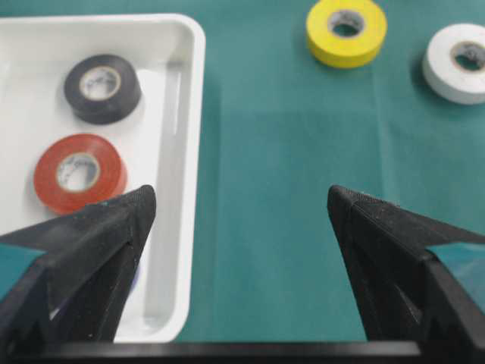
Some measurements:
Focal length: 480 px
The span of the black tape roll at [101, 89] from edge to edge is 65 mm.
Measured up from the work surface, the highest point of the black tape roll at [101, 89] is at 23 mm.
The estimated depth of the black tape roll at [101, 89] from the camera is 463 mm.
